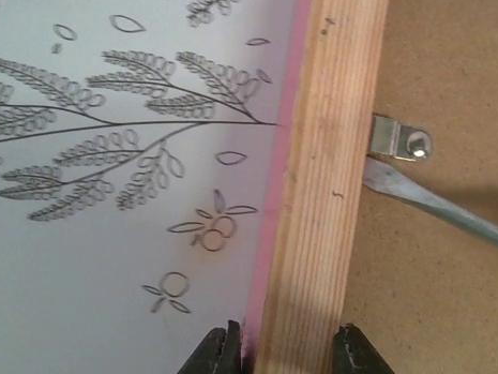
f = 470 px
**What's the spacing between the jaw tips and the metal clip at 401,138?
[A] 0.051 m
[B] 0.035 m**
[A]

